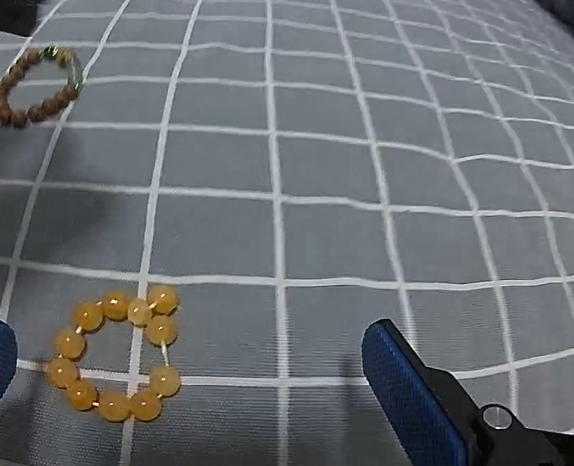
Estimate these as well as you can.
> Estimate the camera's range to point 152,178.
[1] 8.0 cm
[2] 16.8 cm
[2]
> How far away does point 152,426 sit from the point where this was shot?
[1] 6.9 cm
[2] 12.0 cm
[2]
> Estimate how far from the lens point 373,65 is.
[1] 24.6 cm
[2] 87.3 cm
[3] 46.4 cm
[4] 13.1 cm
[1]
